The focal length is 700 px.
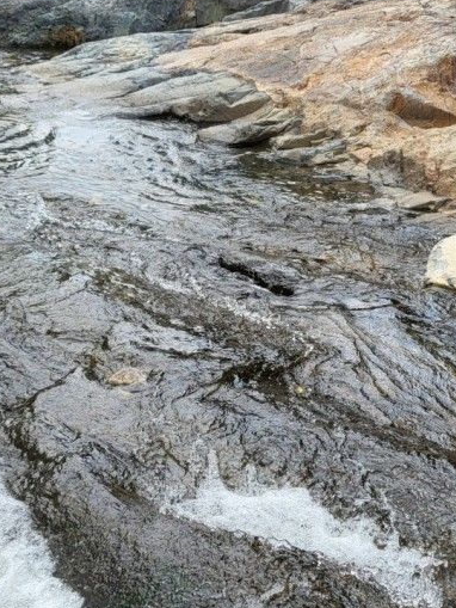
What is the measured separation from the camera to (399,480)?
3.34 m

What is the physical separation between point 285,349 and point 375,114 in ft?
16.4

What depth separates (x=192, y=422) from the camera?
3.84 meters

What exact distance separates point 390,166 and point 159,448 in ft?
17.3

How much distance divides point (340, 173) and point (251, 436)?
198 inches

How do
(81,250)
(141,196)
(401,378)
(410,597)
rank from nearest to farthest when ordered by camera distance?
(410,597), (401,378), (81,250), (141,196)

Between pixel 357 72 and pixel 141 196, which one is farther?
pixel 357 72

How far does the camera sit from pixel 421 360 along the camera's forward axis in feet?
14.2

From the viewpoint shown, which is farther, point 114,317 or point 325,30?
point 325,30

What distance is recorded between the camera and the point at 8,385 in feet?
13.9

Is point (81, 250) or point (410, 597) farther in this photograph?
point (81, 250)

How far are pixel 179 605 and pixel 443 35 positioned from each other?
8.09 m

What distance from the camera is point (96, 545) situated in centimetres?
312

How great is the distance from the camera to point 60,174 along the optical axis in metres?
8.15

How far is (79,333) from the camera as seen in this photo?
15.7 ft

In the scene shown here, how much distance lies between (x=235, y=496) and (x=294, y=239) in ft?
11.2

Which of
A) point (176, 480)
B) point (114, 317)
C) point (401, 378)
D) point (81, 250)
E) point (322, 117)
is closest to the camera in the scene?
point (176, 480)

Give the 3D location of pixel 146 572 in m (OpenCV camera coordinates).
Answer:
(-0.34, 1.15, 2.96)

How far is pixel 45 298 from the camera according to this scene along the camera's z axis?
17.3ft

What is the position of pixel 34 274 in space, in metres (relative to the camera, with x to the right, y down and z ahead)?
(-1.50, -0.22, 5.66)

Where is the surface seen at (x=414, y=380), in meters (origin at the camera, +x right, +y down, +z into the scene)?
(1.15, 0.47, 4.16)

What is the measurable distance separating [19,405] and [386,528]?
2.16 meters

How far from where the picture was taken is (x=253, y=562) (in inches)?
116
